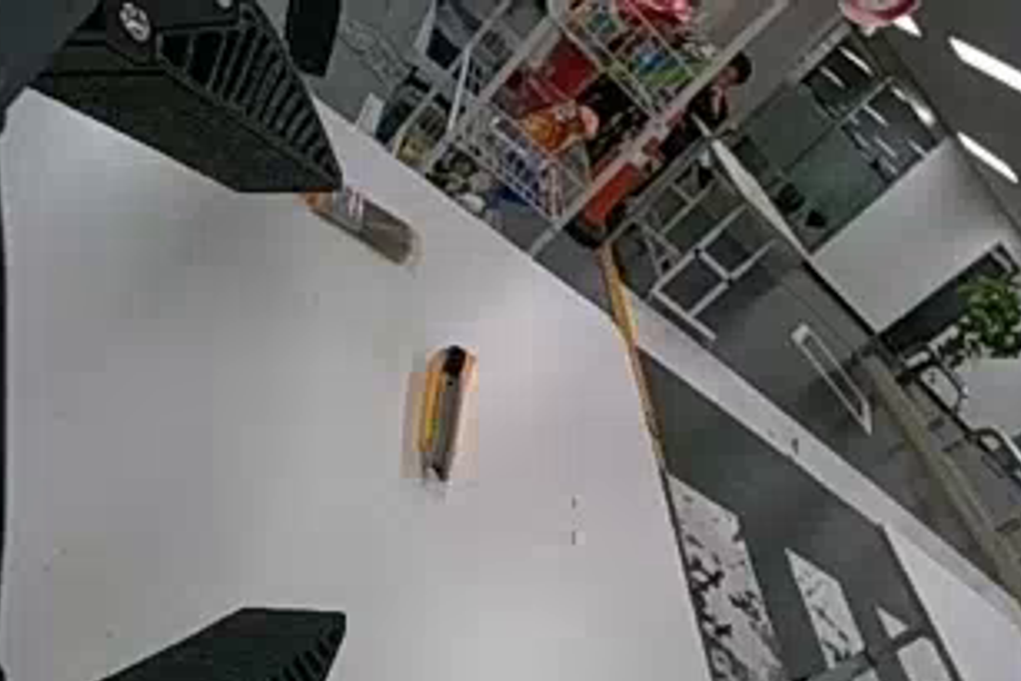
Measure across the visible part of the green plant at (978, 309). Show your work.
Actual span ≈ 74.0 cm
Opposite edges: (975, 281), (985, 356)
Span in pixels = sqrt((985 - 975)^2 + (356 - 281)^2) = 76 px
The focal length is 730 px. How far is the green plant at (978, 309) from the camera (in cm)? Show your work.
Depth = focal length * actual span / span in pixels = 730 * 74.0 / 76 = 710.8 cm
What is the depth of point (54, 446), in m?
0.319
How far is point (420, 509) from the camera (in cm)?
46.6
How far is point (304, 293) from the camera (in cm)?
52.0
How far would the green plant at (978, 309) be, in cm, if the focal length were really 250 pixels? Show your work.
Depth = focal length * actual span / span in pixels = 250 * 74.0 / 76 = 243.4 cm
